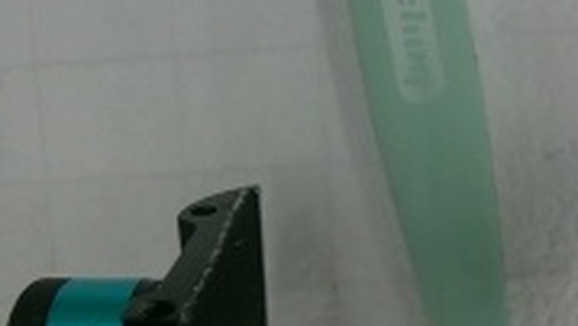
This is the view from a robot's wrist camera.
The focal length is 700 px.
How far away does the point at (502, 46) sit from the point where this was shot? Tell me briefly.
Close to 10.8 cm.

For the log: distance between the point at (127, 208) and the point at (392, 53)? Tell me briefly.
It's about 4.9 cm.

At what distance from the camera does the point at (43, 143) appear? Tell me briefly.
Roughly 11.8 cm from the viewpoint.

Tell me the distance from the viewpoint to the point at (217, 20). Tell me briefly.
11.4 cm from the camera.

